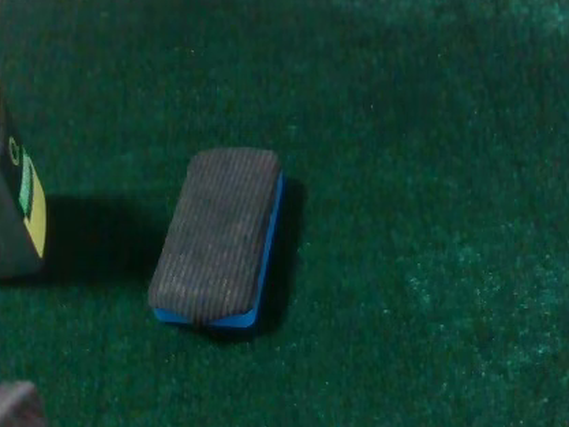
How far would I have to move to get from pixel (x=500, y=418) to pixel (x=105, y=42) in a straight line?
a: 12 centimeters
b: 39 centimeters
c: 22 centimeters
Answer:
b: 39 centimeters
Looking at this photo, what's the depth of pixel (x=105, y=42)?
a: 123 centimeters
b: 87 centimeters
c: 175 centimeters
d: 61 centimeters
Answer:
d: 61 centimeters
Give the depth of pixel (x=404, y=55) relative to the camera.
a: 31 centimeters
b: 58 centimeters
c: 206 centimeters
d: 109 centimeters
Answer:
b: 58 centimeters
How far from the camera would you say pixel (x=12, y=62) is?
a: 60 centimeters
b: 26 centimeters
c: 40 centimeters
d: 91 centimeters
Answer:
a: 60 centimeters
Depth estimate for pixel (x=500, y=418), please.
a: 20 centimeters
b: 40 centimeters
Answer:
b: 40 centimeters
How far back from the lens is pixel (x=283, y=369)?
a: 42 centimeters
b: 25 centimeters
c: 9 centimeters
d: 15 centimeters
Answer:
a: 42 centimeters
Is distance camera to pixel (x=94, y=302) smaller than 30 centimeters?
a: Yes
b: No
Answer:
b: No
